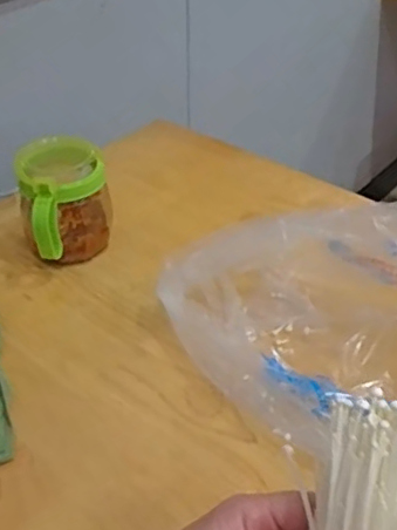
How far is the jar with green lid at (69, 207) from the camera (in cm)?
62.1
